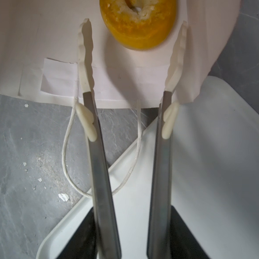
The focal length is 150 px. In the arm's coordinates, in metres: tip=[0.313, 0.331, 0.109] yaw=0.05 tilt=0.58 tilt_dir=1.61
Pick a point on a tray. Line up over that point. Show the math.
Tray: at (231, 161)
Spot straight below the gripper: (129, 180)
Gap right in the image ≈ 0.127 m
Gap up in the image ≈ 0.021 m
Image right, in the arm's axes = (cos(yaw), sin(yaw)) = (cos(0.05), sin(0.05)) = (0.999, 0.050)
Image up, in the arm's axes = (-sin(yaw), cos(yaw)) = (-0.050, 0.999)
Move = gap right * image right + gap up * image up = 0.127 * (0.999, 0.050) + 0.021 * (-0.050, 0.999) = (0.126, 0.027) m
Goal = tip + move = (0.313, 0.331) + (0.126, 0.027) = (0.439, 0.358) m
Length of the move = sqrt(0.126^2 + 0.027^2) = 0.129 m
Already lined up (within 0.02 m)? 0.129 >= 0.02, so no
